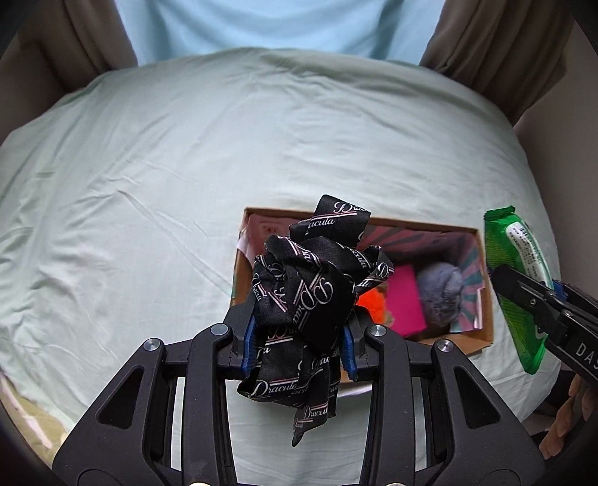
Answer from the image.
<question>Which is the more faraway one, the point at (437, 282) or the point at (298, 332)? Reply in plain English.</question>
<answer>In terms of distance to the camera, between the point at (437, 282) and the point at (298, 332) the larger belongs to the point at (437, 282).</answer>
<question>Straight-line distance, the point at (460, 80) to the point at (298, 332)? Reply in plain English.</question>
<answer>Between the point at (460, 80) and the point at (298, 332), the distance is 36.9 in.</answer>
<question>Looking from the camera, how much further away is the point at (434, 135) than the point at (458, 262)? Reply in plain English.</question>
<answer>Compared with the point at (458, 262), the point at (434, 135) is farther from the lens by 6.2 in.</answer>
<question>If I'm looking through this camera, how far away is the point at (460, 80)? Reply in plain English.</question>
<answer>Seen from the camera, the point at (460, 80) lies at a depth of 21.2 in.</answer>
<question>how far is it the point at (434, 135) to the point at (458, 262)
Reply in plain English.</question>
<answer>The point at (434, 135) and the point at (458, 262) sit about 12.8 in from each other.</answer>
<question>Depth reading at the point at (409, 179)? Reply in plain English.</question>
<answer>Along the camera's viewing axis, the point at (409, 179) is 15.2 in out.</answer>
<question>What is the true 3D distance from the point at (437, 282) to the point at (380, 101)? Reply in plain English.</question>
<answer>The real-world distance between the point at (437, 282) and the point at (380, 101) is approximately 17.1 in.</answer>
